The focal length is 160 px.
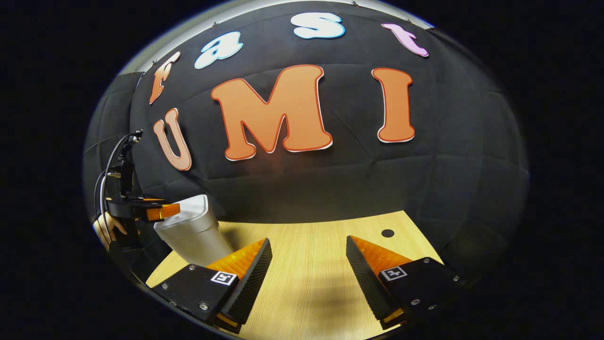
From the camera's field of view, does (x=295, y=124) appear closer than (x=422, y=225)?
Yes

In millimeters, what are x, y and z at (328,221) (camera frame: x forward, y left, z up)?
(608, -106, -224)

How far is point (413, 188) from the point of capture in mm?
515

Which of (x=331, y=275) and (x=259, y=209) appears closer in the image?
(x=331, y=275)

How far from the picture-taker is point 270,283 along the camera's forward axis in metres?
0.330

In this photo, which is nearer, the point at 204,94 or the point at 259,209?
the point at 204,94

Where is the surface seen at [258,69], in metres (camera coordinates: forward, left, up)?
(0.344, 0.137, 0.371)

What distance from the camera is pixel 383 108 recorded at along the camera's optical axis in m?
0.390

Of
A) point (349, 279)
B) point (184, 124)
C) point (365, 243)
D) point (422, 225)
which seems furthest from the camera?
point (422, 225)

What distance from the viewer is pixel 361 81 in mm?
358

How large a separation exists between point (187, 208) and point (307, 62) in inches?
24.68

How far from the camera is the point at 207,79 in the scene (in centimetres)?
34.5

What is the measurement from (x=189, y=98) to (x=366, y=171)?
72.1 centimetres

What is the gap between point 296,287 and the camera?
311 millimetres

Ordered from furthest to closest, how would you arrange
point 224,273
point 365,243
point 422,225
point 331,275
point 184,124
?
point 422,225
point 184,124
point 331,275
point 365,243
point 224,273

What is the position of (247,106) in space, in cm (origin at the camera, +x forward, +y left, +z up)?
(38.9, 16.8, 23.0)

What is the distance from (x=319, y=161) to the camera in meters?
0.478

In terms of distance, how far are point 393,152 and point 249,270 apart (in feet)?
1.761

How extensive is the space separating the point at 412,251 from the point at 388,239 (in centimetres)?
12.0

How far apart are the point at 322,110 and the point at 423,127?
1.276 ft

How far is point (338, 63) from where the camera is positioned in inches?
13.21

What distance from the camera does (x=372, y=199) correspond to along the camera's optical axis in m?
0.547

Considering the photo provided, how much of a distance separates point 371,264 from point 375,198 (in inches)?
20.48
